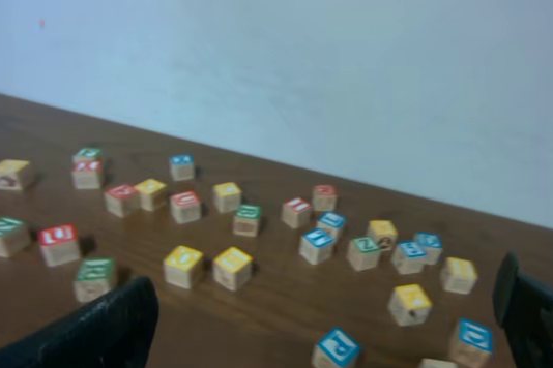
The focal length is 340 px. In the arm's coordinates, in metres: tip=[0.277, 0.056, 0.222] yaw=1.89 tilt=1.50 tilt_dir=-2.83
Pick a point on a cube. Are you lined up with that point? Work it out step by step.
Cube: at (233, 263)
Where the gripper would land if it went straight down: below the image
Gap right in the image ≈ -0.077 m
Gap up in the image ≈ 0.216 m
Image right, in the arm's axes = (cos(yaw), sin(yaw)) = (cos(1.89), sin(1.89)) = (-0.314, 0.949)
Image up, in the arm's axes = (-sin(yaw), cos(yaw)) = (-0.949, -0.314)
Move = gap right × image right + gap up × image up = -0.077 × (-0.314, 0.949) + 0.216 × (-0.949, -0.314) = (-0.181, -0.141) m
Target = tip + move = (0.277, 0.056) + (-0.181, -0.141) = (0.096, -0.085) m
Length of the move = √((-0.181)² + (-0.141)²) = 0.229 m
Lined up (within 0.02 m)? 0.229 ≥ 0.02, so no
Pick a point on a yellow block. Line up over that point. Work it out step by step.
Yellow block: at (184, 256)
Where the gripper would land if it went straight down: below the image
Gap right in the image ≈ -0.131 m
Gap up in the image ≈ 0.216 m
Image right, in the arm's axes = (cos(yaw), sin(yaw)) = (cos(1.89), sin(1.89)) = (-0.314, 0.949)
Image up, in the arm's axes = (-sin(yaw), cos(yaw)) = (-0.949, -0.314)
Move = gap right × image right + gap up × image up = -0.131 × (-0.314, 0.949) + 0.216 × (-0.949, -0.314) = (-0.164, -0.192) m
Target = tip + move = (0.277, 0.056) + (-0.164, -0.192) = (0.113, -0.136) m
Length of the move = √((-0.164)² + (-0.192)²) = 0.253 m
Lined up before the move (within 0.02 m)? 0.253 ≥ 0.02, so no
